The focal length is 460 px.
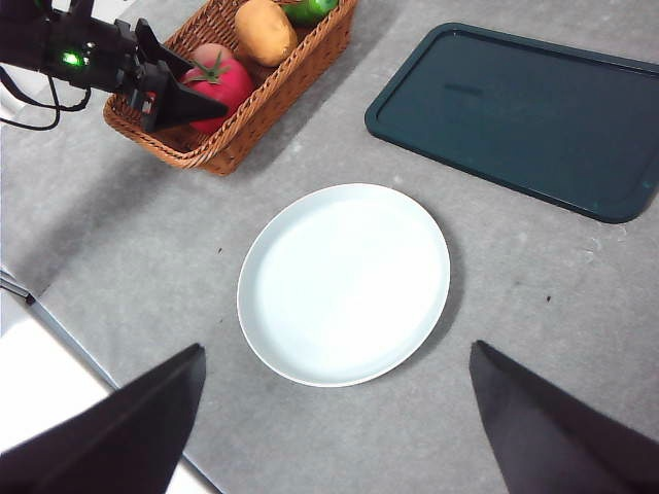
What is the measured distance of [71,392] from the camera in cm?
43.3

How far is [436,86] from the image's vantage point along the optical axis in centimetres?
47.4

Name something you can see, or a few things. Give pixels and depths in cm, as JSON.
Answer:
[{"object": "basket", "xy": [247, 124], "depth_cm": 47.5}, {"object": "tomato", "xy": [222, 73], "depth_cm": 48.1}]

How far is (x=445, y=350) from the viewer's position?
35.0 cm

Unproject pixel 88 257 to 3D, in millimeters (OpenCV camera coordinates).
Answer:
(-274, 13, 513)

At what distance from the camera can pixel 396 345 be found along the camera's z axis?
35.6cm

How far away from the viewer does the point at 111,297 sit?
47.5 cm

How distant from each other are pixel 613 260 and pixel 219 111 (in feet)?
1.232

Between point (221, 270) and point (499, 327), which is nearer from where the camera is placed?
point (499, 327)

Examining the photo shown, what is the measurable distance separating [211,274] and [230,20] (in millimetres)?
332

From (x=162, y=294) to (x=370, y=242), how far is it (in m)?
0.213

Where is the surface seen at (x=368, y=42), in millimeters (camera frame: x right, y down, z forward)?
(35, -236, 542)

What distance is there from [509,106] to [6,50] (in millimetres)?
427

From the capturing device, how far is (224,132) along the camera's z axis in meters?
0.446

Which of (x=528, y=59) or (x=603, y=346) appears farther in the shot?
(x=528, y=59)

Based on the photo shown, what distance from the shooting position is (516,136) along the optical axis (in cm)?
41.7

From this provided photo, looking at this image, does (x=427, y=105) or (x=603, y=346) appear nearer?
(x=603, y=346)

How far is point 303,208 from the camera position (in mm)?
437
